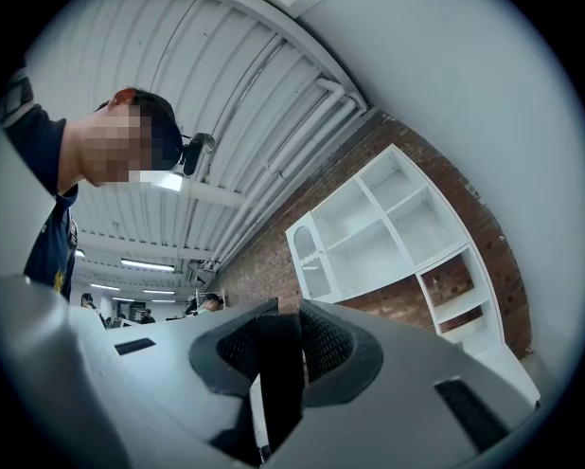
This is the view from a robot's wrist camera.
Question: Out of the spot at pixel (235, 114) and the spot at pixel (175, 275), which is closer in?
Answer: the spot at pixel (235, 114)

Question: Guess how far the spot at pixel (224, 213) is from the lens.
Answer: approx. 7.4 ft

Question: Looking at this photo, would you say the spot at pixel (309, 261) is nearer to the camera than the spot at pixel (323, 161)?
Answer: yep

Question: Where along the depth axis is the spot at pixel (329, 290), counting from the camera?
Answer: approx. 2.8 ft

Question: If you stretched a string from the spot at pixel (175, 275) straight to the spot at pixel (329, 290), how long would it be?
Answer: approx. 14.8 ft

